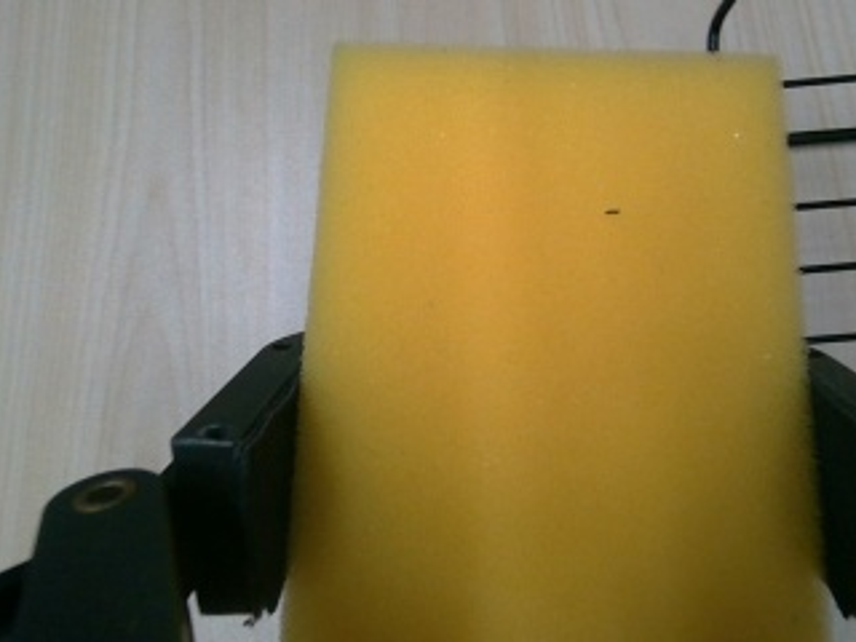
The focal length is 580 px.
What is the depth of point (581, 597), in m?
0.071
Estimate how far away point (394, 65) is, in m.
0.084
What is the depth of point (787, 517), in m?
0.074
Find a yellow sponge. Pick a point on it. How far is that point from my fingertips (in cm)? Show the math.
Where the fingertips would meet: at (523, 354), depth ≈ 11.2 cm
Yellow sponge: at (555, 488), depth ≈ 7.3 cm
Forward = object depth − fingertip depth = 7.3 − 11.2 = -3.9 cm
Right of the fingertips ≈ 0.1 cm
Down from the fingertips ≈ 1.5 cm
Total distance = √(forward² + right² + down²) = √((-3.9)² + 0.1² + 1.5²) = 4.2 cm
